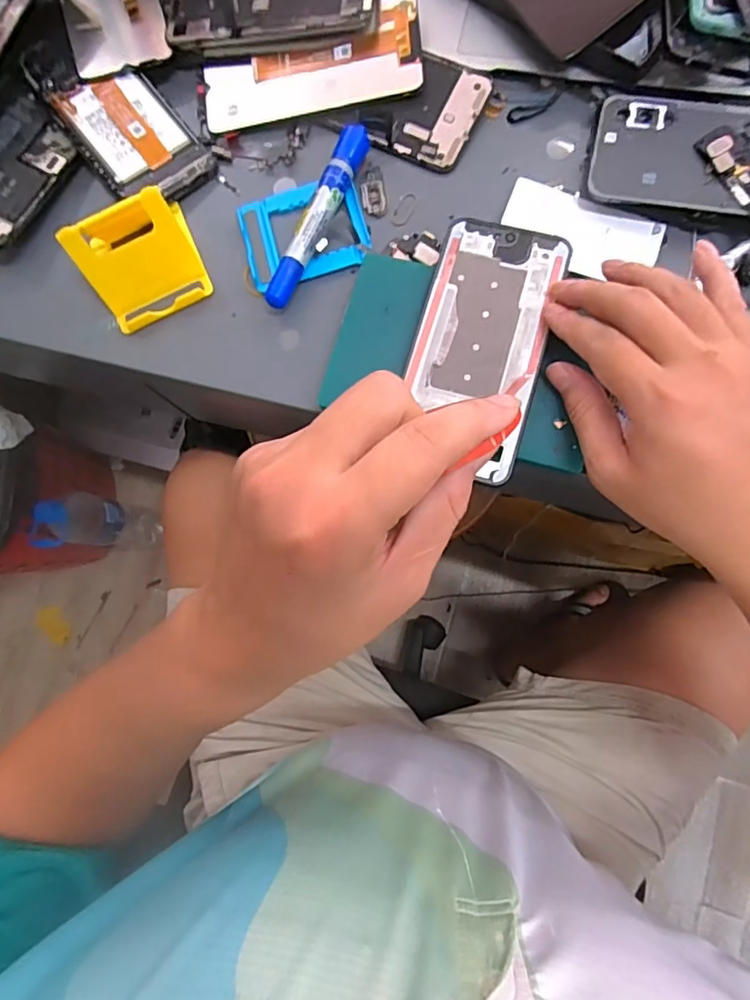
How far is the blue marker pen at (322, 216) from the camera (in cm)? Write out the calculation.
Edge pixels: (363, 125), (274, 309)
True size parallel to the image plane: about 13.5 cm
Apparent size = sqrt((363 - 274)^2 + (309 - 125)^2) = 204 px
Focal length: about 530 px
Distance = focal length * true size / apparent size = 530 * 13.5 / 204 = 35.1 cm
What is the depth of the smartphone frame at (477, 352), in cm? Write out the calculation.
Edge pixels: (549, 237), (482, 483)
True size parallel to the image plane: about 15.4 cm
Apparent size = sqrt((549 - 482)^2 + (483 - 237)^2) = 255 px
Distance = focal length * true size / apparent size = 530 * 15.4 / 255 = 32.0 cm
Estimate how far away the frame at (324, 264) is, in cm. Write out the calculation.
Edge pixels: (245, 252), (365, 217)
True size parallel to the image plane: about 8.6 cm
Apparent size = sqrt((365 - 245)^2 + (252 - 217)^2) = 125 px
Distance = focal length * true size / apparent size = 530 * 8.6 / 125 = 36.5 cm
